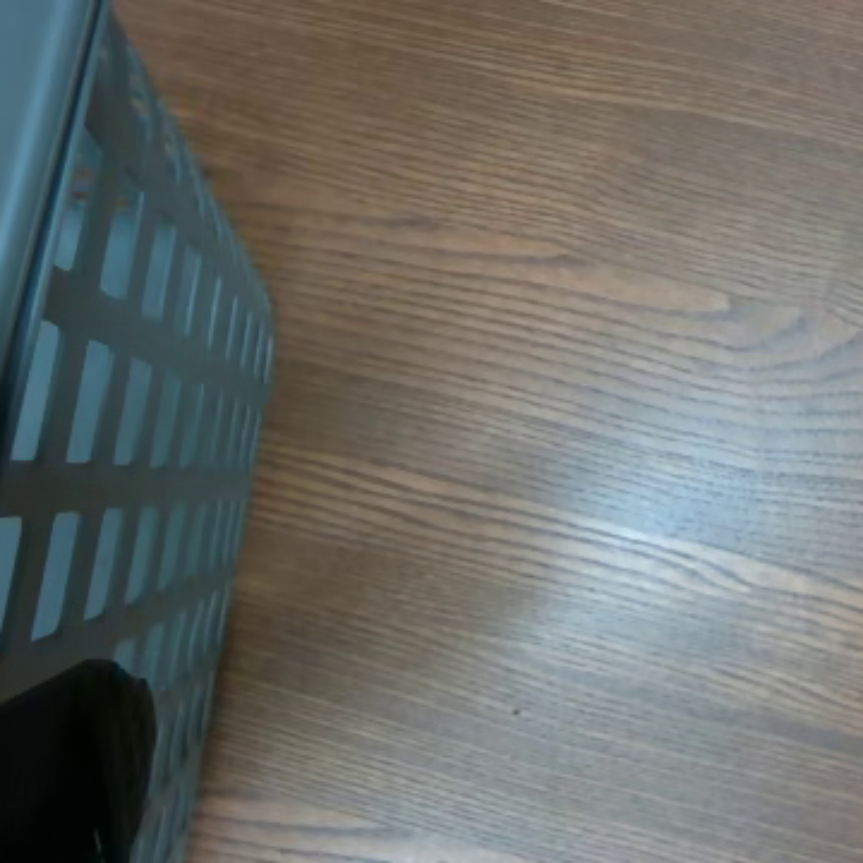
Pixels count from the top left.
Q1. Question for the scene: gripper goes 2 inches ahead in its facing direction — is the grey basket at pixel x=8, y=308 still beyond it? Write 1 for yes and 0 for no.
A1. 0

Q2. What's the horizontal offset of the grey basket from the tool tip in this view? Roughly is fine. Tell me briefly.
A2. 3 inches left or so.

